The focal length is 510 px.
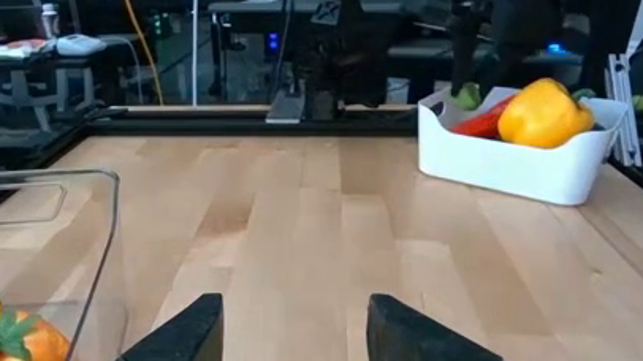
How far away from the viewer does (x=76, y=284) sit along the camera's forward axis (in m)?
0.406

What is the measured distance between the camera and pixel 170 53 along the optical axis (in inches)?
126.53

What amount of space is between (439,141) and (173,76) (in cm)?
262.2

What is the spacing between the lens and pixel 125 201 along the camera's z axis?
0.558 m

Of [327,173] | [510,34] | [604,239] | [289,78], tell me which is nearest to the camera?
[604,239]

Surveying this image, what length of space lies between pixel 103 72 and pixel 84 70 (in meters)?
0.107

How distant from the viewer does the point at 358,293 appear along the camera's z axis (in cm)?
41.0

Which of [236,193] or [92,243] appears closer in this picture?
[92,243]

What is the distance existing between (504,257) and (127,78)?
2126mm

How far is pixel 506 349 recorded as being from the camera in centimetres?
35.7

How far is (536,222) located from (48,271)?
1.532 ft

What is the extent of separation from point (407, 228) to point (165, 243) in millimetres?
236

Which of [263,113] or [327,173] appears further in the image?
[263,113]

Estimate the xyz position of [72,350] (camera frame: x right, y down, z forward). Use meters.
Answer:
(-0.140, 0.095, 0.265)

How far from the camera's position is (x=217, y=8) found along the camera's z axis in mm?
1201

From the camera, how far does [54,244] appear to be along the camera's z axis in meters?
0.467

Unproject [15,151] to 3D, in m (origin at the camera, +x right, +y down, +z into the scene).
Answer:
(-0.396, -0.040, 0.621)

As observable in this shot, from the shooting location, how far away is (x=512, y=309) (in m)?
0.398

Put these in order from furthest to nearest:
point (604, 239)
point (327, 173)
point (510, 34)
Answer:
point (327, 173), point (510, 34), point (604, 239)

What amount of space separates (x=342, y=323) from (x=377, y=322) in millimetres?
288

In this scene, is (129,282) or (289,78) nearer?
(129,282)

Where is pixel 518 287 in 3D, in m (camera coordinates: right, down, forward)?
(0.155, 0.086, 0.425)

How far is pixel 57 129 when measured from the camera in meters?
0.734
